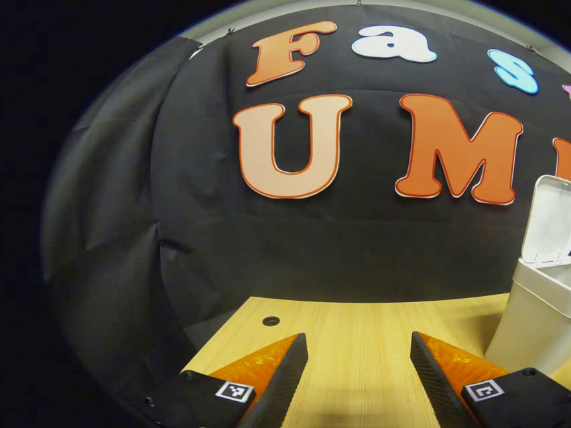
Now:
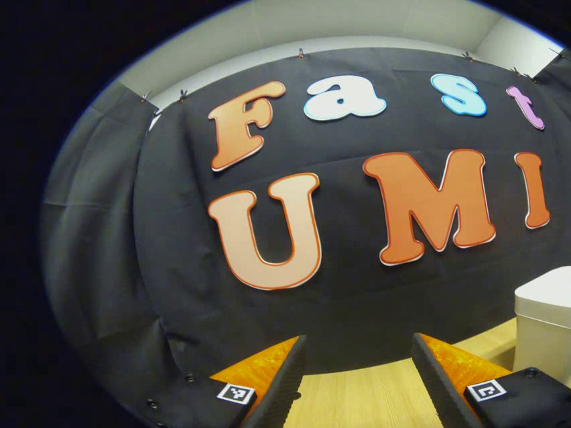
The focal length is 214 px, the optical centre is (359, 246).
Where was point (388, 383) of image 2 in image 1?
[367, 324]
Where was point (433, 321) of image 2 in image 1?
[431, 266]
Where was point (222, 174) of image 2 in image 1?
[255, 89]
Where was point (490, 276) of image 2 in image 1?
[498, 239]
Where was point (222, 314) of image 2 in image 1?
[222, 222]
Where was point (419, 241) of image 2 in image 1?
[438, 181]
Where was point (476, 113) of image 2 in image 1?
[526, 90]
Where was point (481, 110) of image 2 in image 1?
[532, 89]
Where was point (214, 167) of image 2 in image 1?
[249, 83]
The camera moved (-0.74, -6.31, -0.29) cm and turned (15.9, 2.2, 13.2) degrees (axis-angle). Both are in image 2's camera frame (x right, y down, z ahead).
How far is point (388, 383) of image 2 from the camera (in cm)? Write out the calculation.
Same point in image 1: (367, 324)
Lens distortion: too large to triangulate
Depth: about 47.6 cm
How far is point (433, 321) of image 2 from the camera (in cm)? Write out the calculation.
Same point in image 1: (431, 266)
Lens distortion: too large to triangulate
Depth: about 52.9 cm
